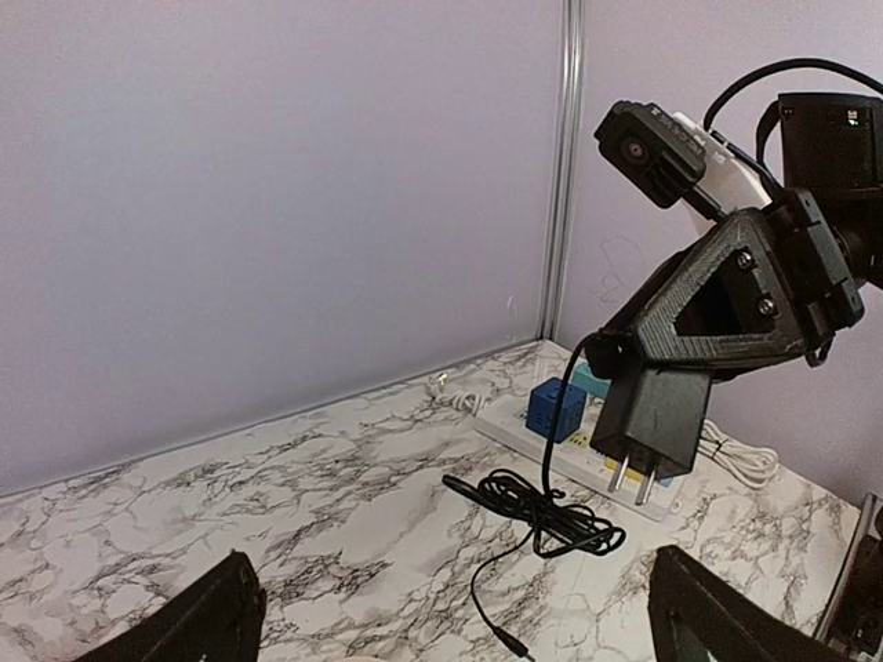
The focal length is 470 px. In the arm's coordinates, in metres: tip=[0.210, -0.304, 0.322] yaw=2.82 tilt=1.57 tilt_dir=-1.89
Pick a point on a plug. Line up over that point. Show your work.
Plug: at (649, 428)
Where the gripper would land: below the picture
Error right in the picture: about 0.067 m
Error up in the picture: about 0.061 m
Picture right, in the arm's axes = (cos(yaw), sin(yaw)) = (cos(2.82), sin(2.82)) = (-0.949, 0.316)
Picture up, in the arm's axes = (-sin(yaw), cos(yaw)) = (-0.316, -0.949)
Move = error right * picture right + error up * picture up = 0.067 * (-0.949, 0.316) + 0.061 * (-0.316, -0.949) = (-0.083, -0.037) m
Target = tip + move = (0.210, -0.304) + (-0.083, -0.037) = (0.127, -0.341) m
Distance to move = sqrt((-0.083)^2 + (-0.037)^2) = 0.091 m
Lined up before moving (within 0.02 m)? 0.091 >= 0.02, so no
